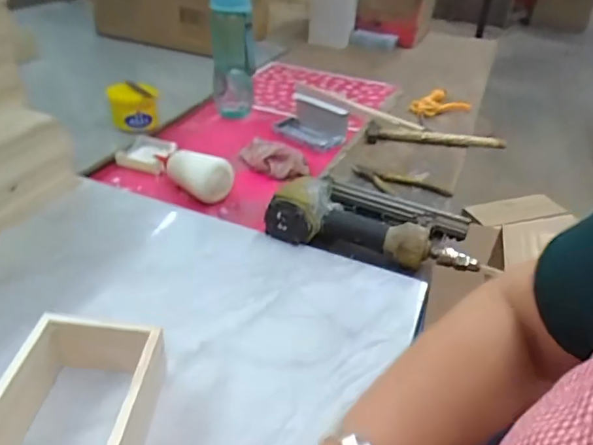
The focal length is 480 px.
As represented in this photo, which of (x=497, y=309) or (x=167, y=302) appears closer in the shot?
(x=497, y=309)

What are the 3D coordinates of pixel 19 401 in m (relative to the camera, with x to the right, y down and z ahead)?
(-0.213, 0.138, 0.371)

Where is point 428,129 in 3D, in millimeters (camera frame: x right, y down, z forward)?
(245, -172, 895)

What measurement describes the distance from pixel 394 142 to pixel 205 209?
370mm

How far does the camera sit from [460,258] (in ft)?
1.80

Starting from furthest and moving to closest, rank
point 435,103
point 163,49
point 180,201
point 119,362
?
point 163,49, point 435,103, point 180,201, point 119,362

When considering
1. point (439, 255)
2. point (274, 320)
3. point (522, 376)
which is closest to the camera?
point (522, 376)

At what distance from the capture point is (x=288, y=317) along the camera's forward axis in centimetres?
49.1

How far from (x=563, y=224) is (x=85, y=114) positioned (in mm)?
1204

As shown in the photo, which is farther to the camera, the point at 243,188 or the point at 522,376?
the point at 243,188

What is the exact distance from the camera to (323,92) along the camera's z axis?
1.07 m

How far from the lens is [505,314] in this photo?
308mm

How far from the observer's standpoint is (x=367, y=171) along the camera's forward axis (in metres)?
0.77

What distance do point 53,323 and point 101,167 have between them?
41.8 centimetres

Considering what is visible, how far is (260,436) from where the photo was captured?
390mm

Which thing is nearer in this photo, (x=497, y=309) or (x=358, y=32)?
(x=497, y=309)

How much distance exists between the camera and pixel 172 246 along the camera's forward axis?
1.866 ft

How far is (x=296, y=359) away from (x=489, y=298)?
20.2 centimetres

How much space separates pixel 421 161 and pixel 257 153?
278 mm

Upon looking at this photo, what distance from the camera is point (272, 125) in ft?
2.91

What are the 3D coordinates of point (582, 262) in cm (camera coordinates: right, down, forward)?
(15.2, 2.1, 25.6)

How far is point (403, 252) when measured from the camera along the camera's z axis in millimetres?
561

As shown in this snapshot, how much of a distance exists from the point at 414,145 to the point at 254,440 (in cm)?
61.2
